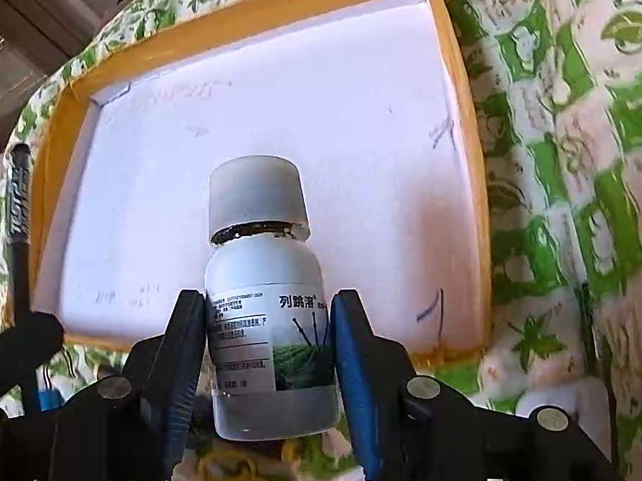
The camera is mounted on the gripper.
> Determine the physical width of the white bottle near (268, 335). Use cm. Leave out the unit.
3.0
